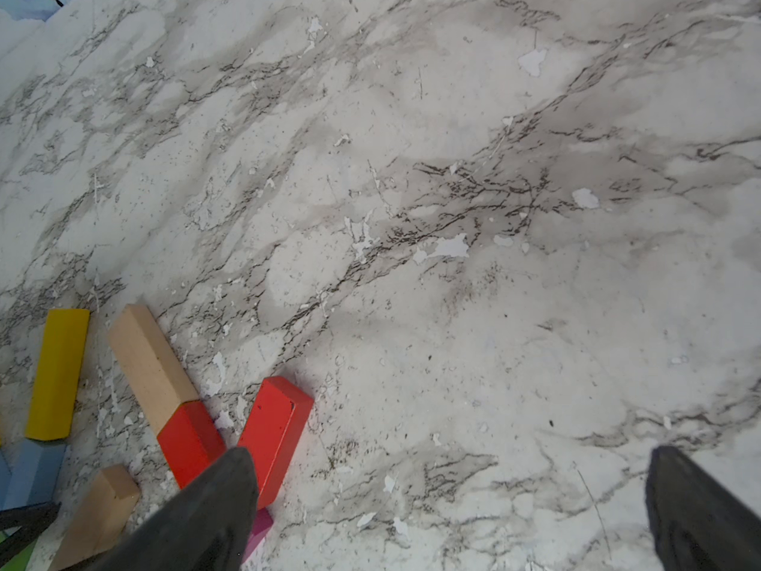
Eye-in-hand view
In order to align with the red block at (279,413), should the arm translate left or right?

Left, no doubt.

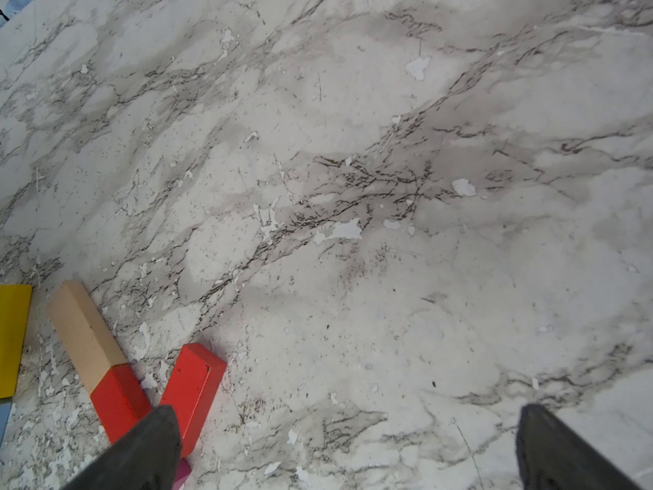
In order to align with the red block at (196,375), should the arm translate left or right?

Left, no doubt.

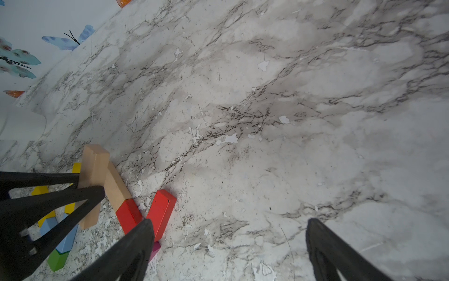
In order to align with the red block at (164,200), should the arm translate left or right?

Left, no doubt.

